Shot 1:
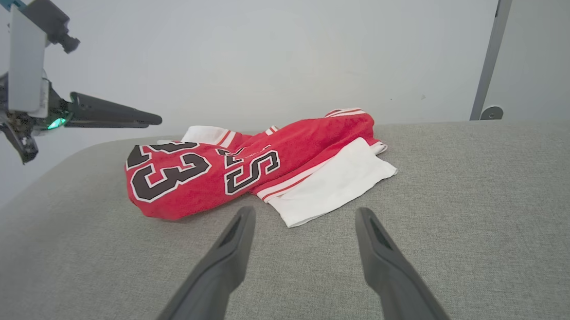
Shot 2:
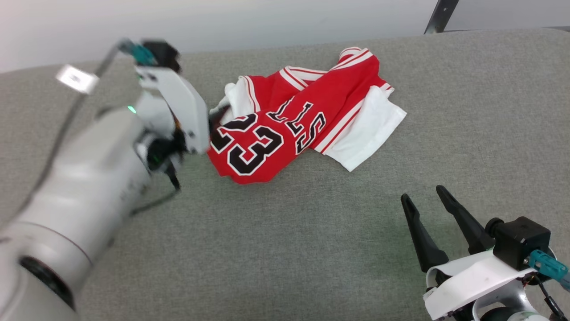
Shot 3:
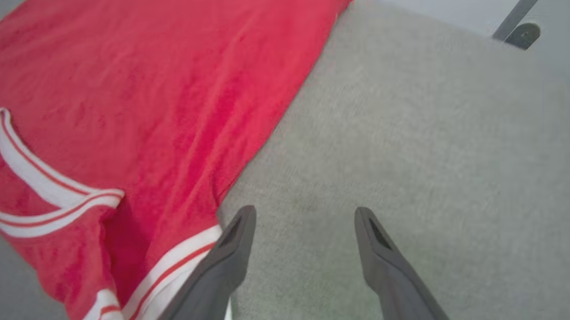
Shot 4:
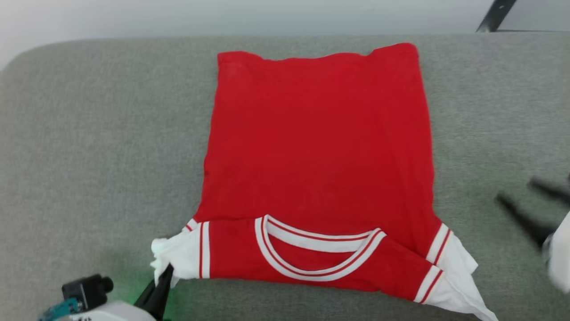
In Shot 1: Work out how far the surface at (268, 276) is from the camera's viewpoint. The camera depth at the surface at (268, 276) is 0.219 metres.
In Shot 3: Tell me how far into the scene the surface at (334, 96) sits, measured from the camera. The surface at (334, 96) sits 0.232 metres from the camera.
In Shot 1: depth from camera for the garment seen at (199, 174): In camera coordinates, the garment seen at (199, 174) has a depth of 0.279 metres.
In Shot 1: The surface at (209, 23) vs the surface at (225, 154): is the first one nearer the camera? Nope.
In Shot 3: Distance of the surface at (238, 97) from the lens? From the look of it, the surface at (238, 97) is 0.229 metres from the camera.
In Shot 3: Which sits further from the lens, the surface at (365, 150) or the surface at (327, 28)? Seen from the camera, of the surface at (327, 28) and the surface at (365, 150) the further one is the surface at (327, 28).
